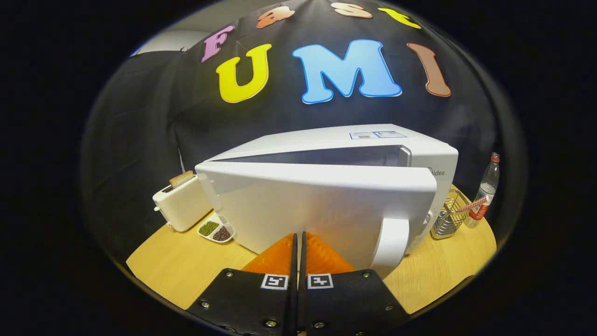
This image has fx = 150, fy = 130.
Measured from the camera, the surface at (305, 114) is 522 millimetres away.
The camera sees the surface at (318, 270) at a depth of 82 millimetres.
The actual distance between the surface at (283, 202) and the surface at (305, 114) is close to 476 millimetres.
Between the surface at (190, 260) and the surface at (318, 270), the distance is 416 millimetres.
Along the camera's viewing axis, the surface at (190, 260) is 264 millimetres out.
